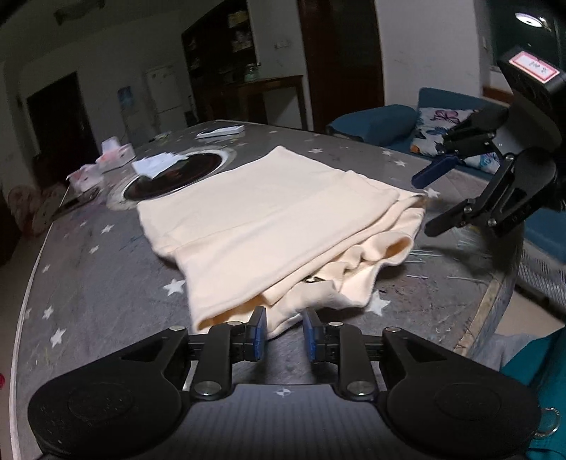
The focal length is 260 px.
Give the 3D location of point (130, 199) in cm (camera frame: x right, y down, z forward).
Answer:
(-31.4, -10.2, 46.3)

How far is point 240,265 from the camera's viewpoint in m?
0.218

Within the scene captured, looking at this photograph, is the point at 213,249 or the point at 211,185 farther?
the point at 211,185

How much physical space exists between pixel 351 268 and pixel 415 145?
1380 millimetres

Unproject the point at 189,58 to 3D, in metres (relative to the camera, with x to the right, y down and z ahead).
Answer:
(-1.751, -3.517, 3.675)

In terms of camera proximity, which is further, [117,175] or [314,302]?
[117,175]

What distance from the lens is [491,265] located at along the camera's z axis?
19.7 centimetres

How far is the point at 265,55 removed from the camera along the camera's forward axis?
7.966ft

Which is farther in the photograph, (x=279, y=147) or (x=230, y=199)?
(x=279, y=147)

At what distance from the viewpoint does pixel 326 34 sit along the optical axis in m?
1.929

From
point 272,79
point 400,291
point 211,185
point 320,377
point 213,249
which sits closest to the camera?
point 320,377

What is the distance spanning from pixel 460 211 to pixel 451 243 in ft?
0.191

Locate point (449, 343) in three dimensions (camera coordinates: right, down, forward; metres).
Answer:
(0.116, 0.066, 0.151)

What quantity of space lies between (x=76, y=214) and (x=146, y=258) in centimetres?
38.7

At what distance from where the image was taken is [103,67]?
2.862 metres

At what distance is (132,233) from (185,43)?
17.029 ft

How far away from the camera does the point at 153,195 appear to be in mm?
452

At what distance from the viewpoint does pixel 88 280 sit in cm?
26.5

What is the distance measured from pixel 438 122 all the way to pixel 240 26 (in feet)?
9.521

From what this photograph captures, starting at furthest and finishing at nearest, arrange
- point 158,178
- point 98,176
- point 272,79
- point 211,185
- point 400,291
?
point 272,79 → point 98,176 → point 158,178 → point 211,185 → point 400,291

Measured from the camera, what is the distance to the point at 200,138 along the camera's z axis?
2.523ft

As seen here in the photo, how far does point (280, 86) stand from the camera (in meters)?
2.180

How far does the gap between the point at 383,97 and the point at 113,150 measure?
1.937 meters
